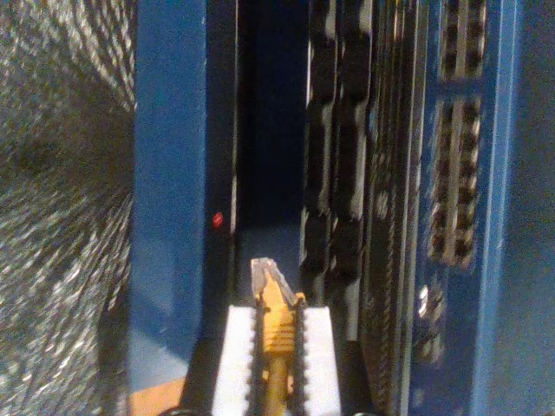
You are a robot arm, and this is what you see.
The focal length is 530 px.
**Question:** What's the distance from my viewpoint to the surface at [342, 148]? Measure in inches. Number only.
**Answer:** 13.0

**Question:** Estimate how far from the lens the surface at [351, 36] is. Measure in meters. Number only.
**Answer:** 0.325

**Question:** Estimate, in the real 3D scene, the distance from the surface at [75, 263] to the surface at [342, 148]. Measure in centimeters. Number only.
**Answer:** 20.0

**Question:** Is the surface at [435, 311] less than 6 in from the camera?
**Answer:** No

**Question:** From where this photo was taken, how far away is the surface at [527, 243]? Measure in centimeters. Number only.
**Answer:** 30.4

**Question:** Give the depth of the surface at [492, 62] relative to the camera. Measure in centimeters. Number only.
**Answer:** 27.1

